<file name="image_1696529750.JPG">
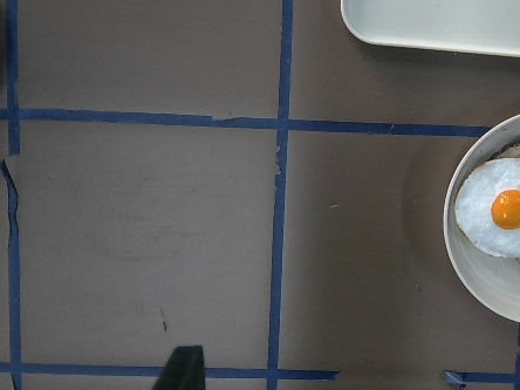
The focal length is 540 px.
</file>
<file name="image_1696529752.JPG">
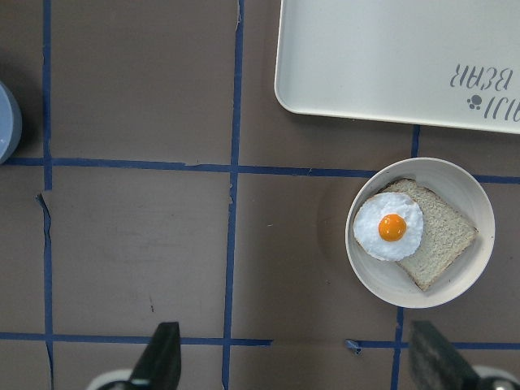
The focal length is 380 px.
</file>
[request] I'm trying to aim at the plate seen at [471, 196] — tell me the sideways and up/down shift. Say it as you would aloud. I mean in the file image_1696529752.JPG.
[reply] right by two hundred sixty-four millimetres, up by twenty-two millimetres
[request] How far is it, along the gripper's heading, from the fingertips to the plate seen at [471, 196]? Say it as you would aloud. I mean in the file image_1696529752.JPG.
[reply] three hundred forty millimetres
